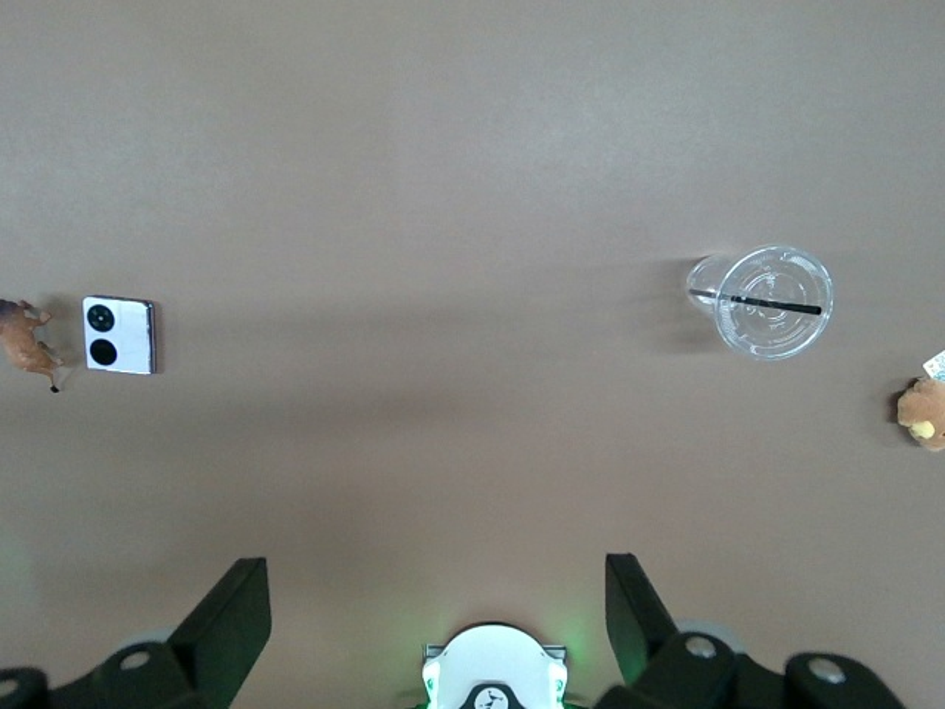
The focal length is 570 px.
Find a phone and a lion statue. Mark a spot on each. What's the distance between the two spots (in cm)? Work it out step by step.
Phone: at (118, 337), depth ≈ 64.5 cm
Lion statue: at (27, 343), depth ≈ 64.1 cm
Gap in the image plane ≈ 10.3 cm
Depth gap = 64.5 − 64.1 = 0.4 cm
Distance = √(gap in the image plane² + depth gap²) = √(10.3² + 0.4²) = 10.3 cm
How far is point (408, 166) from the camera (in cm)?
59.8
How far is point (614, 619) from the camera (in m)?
0.137
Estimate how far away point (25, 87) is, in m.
0.597
